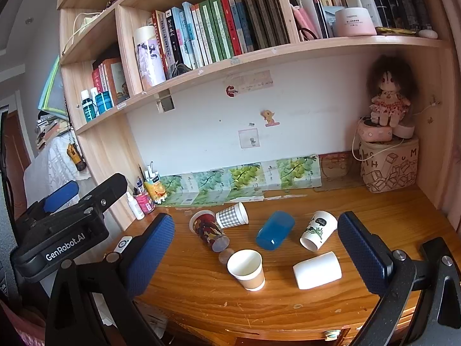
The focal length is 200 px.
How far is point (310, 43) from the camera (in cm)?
29.8
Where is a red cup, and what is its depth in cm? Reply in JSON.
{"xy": [209, 231], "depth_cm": 50.0}
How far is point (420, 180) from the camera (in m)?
0.485
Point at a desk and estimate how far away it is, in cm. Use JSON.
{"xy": [397, 218], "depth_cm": 42.7}
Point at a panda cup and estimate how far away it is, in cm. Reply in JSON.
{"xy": [318, 230], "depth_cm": 42.5}
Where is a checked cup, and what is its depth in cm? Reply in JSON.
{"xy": [232, 215], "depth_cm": 56.4}
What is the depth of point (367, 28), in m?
0.253
